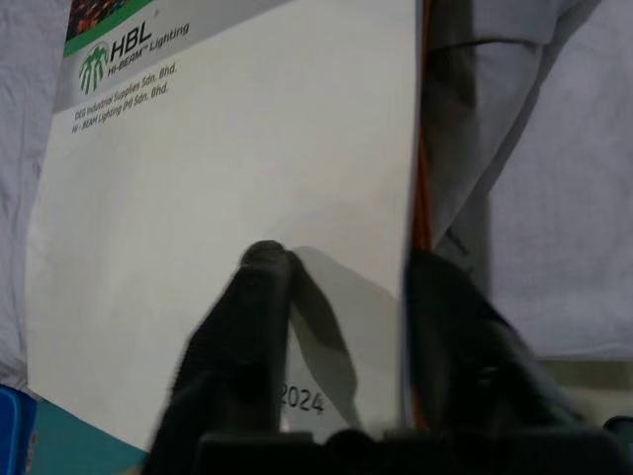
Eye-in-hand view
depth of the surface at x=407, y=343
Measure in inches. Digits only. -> 3.6
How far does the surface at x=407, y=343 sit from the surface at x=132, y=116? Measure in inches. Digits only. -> 5.4
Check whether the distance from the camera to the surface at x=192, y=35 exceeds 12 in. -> no
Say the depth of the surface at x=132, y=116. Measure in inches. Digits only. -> 6.3
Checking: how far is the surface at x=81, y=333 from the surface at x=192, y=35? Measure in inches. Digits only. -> 4.8
